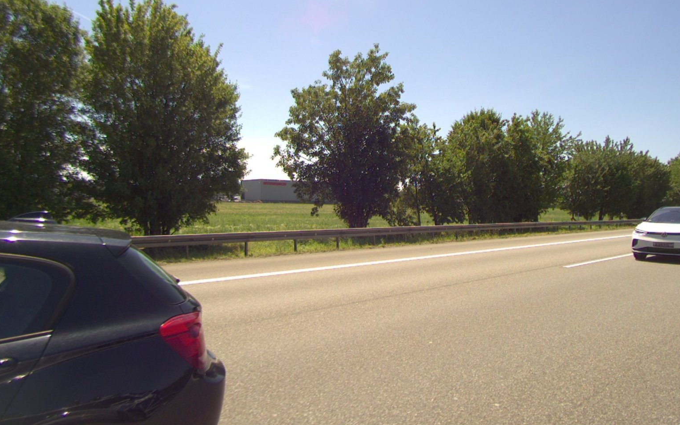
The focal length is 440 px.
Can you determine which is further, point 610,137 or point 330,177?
point 610,137

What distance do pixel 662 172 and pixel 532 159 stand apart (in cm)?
4115

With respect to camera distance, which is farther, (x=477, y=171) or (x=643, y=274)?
(x=477, y=171)

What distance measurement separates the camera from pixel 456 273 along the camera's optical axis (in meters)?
9.98

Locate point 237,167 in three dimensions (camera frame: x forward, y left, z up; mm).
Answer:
(19544, 4553, 1916)

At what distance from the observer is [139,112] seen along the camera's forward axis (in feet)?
51.8

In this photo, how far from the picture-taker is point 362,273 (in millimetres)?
9893

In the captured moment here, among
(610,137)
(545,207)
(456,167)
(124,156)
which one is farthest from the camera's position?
(610,137)

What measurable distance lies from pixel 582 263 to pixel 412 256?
4.70 metres

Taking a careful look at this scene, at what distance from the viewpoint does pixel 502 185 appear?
32301 mm

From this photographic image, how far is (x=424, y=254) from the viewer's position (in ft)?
47.2

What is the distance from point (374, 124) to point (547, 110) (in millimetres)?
24866

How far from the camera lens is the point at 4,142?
13190mm

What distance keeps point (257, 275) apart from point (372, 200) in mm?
15427

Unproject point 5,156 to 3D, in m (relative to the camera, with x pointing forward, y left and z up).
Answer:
(12.93, 9.85, 1.60)

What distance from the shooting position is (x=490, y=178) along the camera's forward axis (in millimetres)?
32594

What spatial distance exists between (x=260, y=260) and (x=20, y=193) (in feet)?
25.7

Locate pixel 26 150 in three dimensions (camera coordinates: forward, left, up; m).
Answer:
(13.15, 9.39, 1.79)

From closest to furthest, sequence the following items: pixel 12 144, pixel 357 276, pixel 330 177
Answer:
pixel 357 276 → pixel 12 144 → pixel 330 177

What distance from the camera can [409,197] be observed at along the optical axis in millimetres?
29711

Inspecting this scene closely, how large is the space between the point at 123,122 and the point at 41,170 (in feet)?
10.1

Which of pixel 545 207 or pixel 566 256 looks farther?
pixel 545 207

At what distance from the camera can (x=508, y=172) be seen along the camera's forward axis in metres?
33.0
